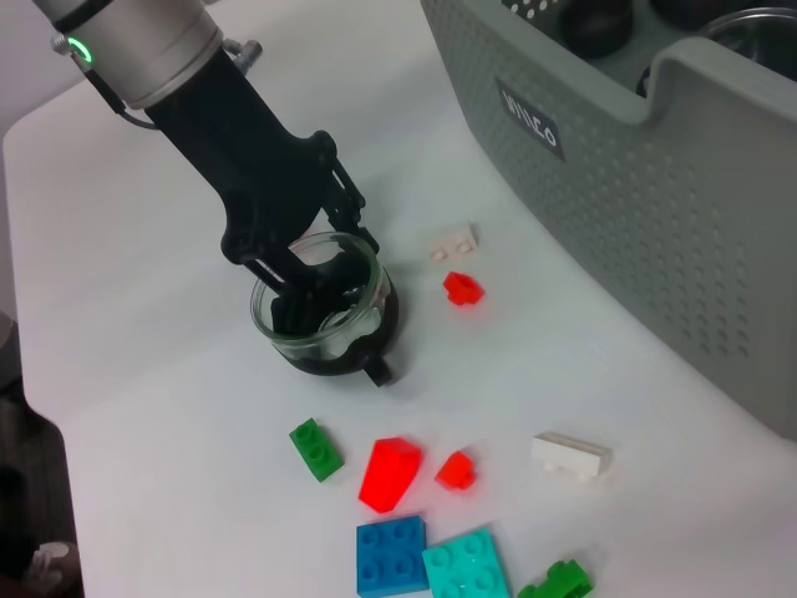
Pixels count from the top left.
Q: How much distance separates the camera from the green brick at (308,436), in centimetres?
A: 39.7 centimetres
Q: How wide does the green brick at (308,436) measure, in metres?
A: 0.016 metres
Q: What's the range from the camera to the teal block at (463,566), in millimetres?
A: 329 millimetres
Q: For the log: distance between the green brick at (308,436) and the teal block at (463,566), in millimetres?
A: 112 millimetres
